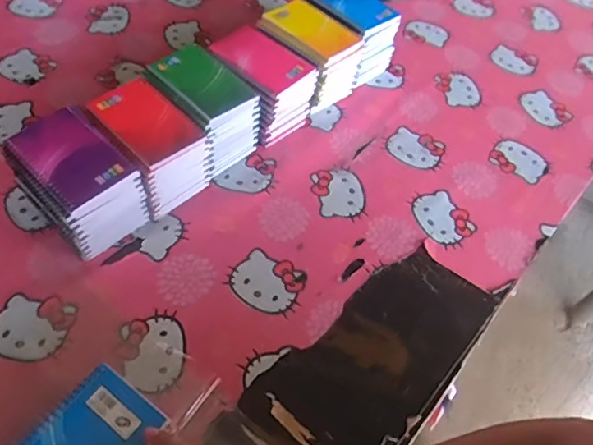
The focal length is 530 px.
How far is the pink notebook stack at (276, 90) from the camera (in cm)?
75.2
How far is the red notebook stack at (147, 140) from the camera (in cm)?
65.0
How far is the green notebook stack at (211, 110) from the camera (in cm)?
70.5
